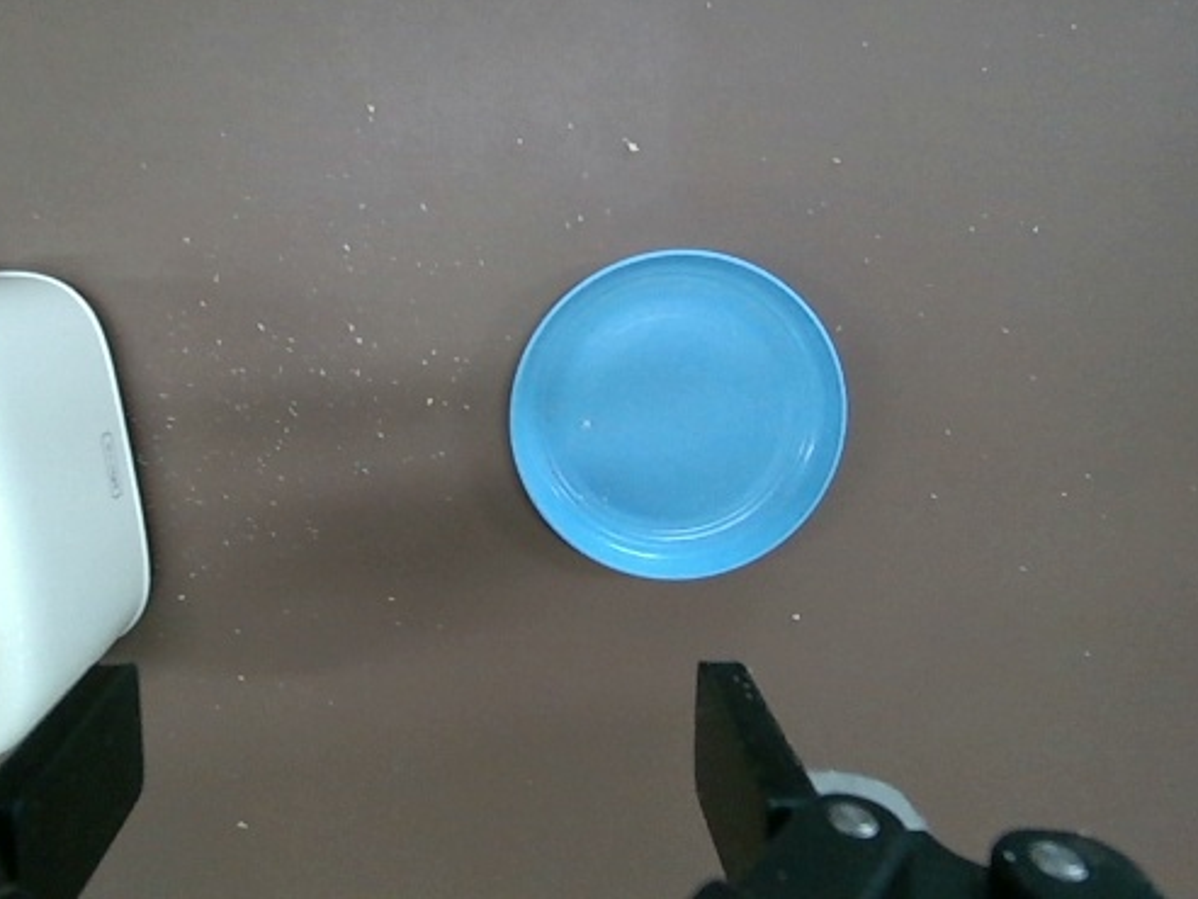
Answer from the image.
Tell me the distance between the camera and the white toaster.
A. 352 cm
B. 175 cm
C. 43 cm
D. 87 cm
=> C
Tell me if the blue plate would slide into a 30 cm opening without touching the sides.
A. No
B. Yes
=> B
